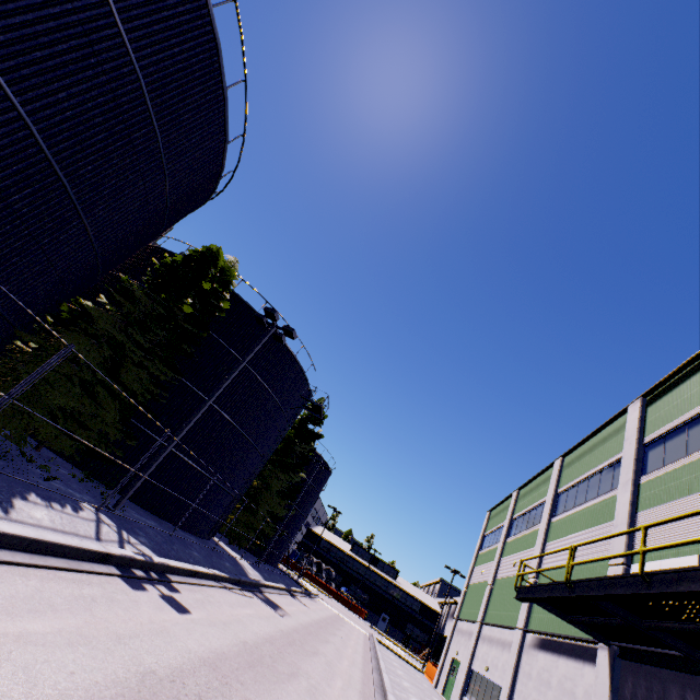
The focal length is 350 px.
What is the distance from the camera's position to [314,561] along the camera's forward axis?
64.7 m

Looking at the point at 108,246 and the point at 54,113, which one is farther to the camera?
the point at 108,246

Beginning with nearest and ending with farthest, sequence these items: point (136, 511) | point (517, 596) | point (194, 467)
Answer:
point (517, 596), point (136, 511), point (194, 467)

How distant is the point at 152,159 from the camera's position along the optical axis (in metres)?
10.9

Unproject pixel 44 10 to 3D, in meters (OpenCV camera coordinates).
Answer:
(-6.31, -7.00, 7.22)

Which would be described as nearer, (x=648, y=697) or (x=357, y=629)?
(x=648, y=697)

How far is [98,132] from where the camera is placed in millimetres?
9078

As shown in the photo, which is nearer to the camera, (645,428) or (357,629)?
(645,428)

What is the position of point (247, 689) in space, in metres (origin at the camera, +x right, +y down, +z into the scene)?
(-1.94, 6.44, 6.63)

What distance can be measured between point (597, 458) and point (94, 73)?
80.0 feet

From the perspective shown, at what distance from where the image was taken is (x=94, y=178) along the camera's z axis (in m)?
9.61

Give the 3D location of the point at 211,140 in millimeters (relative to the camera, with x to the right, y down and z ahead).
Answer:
(-5019, -7597, 12695)

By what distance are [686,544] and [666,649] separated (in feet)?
20.1

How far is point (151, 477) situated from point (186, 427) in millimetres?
6081

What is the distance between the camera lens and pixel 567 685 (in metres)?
12.7

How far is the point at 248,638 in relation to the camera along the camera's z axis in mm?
9641

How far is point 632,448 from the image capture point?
48.4ft

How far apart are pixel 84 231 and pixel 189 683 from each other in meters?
11.4

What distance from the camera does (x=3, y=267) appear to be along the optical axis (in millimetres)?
8906

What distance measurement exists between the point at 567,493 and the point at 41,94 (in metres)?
26.6

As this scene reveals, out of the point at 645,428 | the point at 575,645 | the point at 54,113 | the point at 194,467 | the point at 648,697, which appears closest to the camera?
the point at 54,113

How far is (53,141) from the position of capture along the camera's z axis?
8.29 metres

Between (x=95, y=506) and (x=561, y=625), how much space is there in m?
18.6
